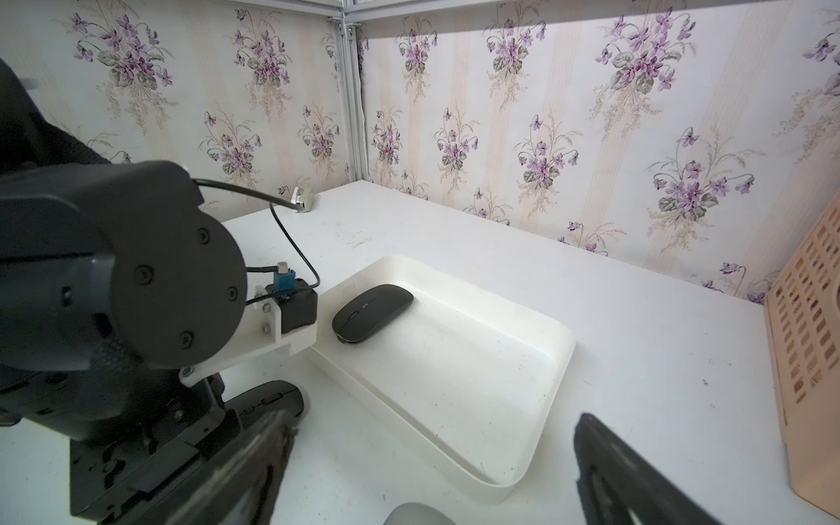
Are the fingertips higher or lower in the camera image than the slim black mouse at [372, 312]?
Lower
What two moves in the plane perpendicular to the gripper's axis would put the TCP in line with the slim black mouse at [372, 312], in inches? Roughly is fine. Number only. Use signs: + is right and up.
[-2, -5]
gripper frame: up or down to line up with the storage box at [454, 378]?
down
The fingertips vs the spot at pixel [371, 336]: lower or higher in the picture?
Lower
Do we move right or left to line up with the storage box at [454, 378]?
right
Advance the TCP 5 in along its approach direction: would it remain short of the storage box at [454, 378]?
Yes
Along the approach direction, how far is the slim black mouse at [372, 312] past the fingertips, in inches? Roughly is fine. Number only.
9
